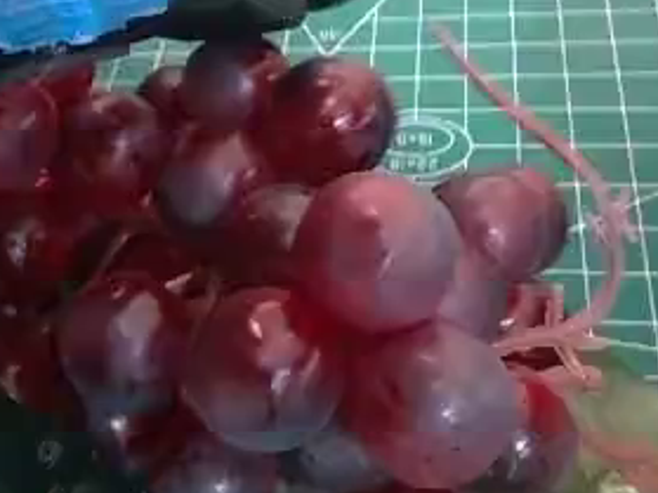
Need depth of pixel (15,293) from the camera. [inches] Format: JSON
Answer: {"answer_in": 4.8}
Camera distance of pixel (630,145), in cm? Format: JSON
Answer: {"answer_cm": 18.5}
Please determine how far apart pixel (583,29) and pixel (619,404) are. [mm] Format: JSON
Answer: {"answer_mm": 94}
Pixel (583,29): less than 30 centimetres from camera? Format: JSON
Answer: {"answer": true}
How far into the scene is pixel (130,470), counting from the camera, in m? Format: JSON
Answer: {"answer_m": 0.111}
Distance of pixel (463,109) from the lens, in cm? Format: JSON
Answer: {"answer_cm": 19.5}
